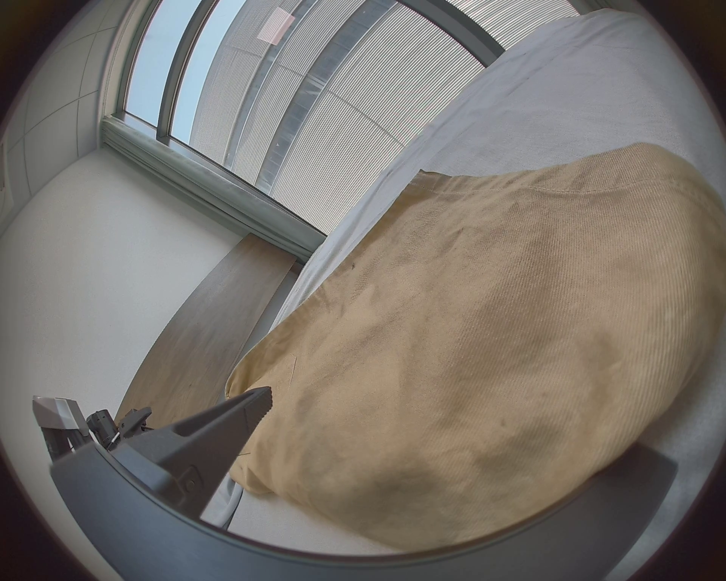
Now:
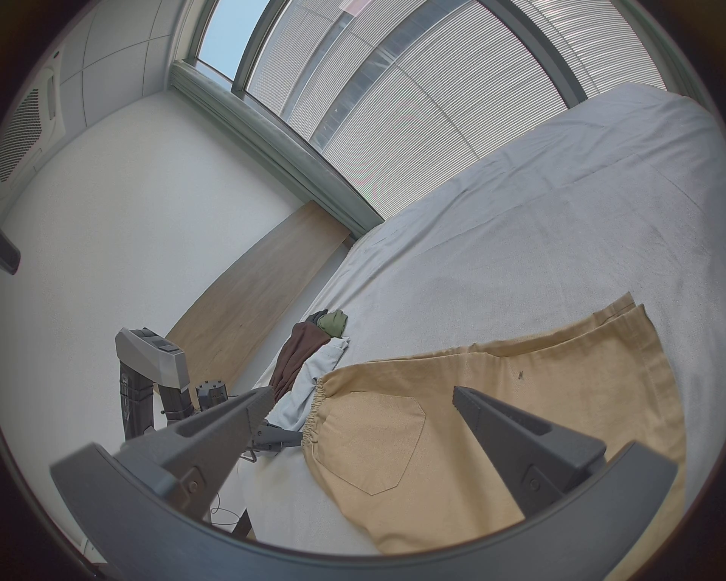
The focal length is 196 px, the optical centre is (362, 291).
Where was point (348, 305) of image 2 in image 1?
hidden
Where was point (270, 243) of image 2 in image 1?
[210, 287]
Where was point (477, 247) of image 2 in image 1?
hidden
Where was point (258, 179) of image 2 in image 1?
[192, 222]
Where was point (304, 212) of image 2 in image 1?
[243, 247]
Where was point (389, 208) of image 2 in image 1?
[330, 224]
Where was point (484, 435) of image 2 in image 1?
on the gripper
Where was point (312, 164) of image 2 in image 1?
[242, 195]
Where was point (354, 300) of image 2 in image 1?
hidden
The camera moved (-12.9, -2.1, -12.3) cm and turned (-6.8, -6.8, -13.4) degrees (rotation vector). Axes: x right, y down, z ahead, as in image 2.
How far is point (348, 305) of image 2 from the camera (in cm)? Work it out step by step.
Same point in image 1: hidden, so can't triangulate
Estimated depth ≈ 66.7 cm
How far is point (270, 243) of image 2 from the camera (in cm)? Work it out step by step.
Same point in image 1: (210, 287)
Lens distortion: too large to triangulate
Estimated depth ≈ 109.4 cm
